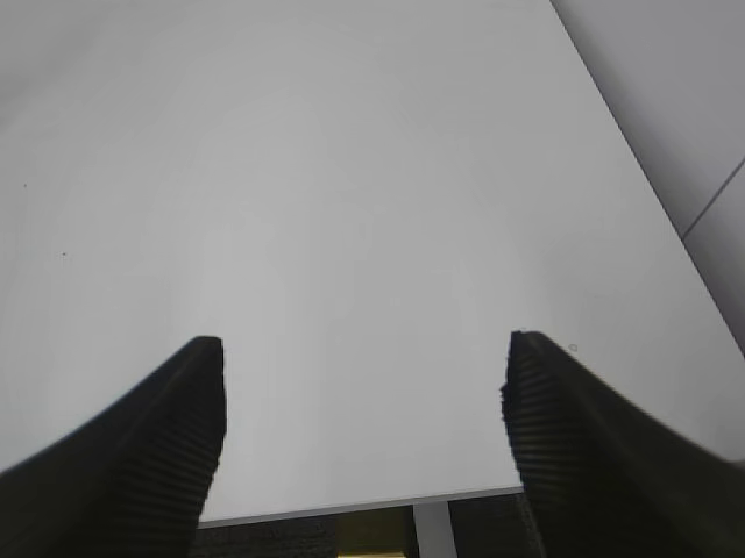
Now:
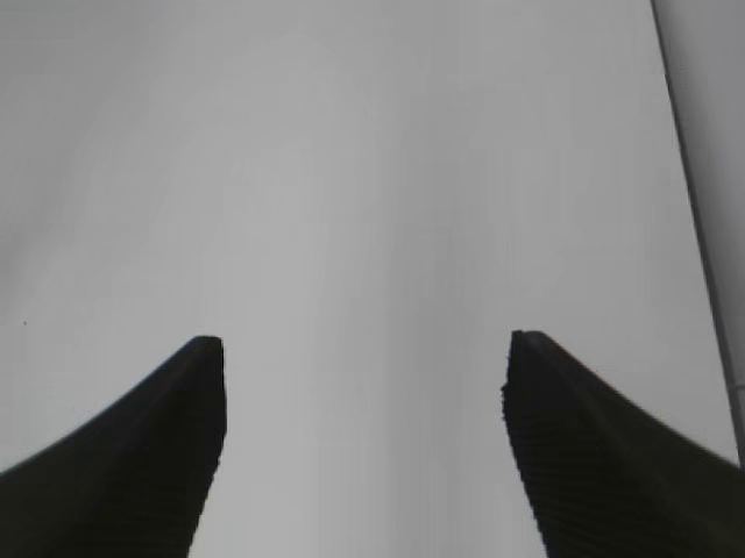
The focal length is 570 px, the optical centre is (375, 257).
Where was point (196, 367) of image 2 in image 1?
on the gripper
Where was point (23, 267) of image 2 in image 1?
[43, 158]
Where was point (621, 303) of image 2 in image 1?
[571, 166]
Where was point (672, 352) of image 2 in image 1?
[623, 195]
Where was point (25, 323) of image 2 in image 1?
[39, 195]
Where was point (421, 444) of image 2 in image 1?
[414, 269]
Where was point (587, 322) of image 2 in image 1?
[546, 179]
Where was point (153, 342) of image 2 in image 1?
[159, 204]
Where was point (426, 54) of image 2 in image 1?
[385, 30]
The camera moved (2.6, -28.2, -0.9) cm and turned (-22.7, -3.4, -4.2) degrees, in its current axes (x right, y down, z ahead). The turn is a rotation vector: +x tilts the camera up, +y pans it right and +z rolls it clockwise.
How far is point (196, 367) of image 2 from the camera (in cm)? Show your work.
In image 1: it moves with the camera, so can't triangulate
Depth ≈ 10.1 cm
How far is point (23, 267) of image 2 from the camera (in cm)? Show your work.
In image 1: (43, 158)
Lens distortion: small
Corrected for the turn = (43, 158) rotated by (22.7, 3.4, 4.2) degrees = (52, -126)
Disparity in y = -126 - 267 = -393 px
Pixels from centre = -126 - 257 = -383 px
Depth = (focal length * move down - pixels from centre * move ahead) / disparity = (570 * (-28.2) - (-383) * (-0.9)) / (-393) = (-16074 - 344.7) / (-393) = -16418.7 / (-393) = 41.8 cm
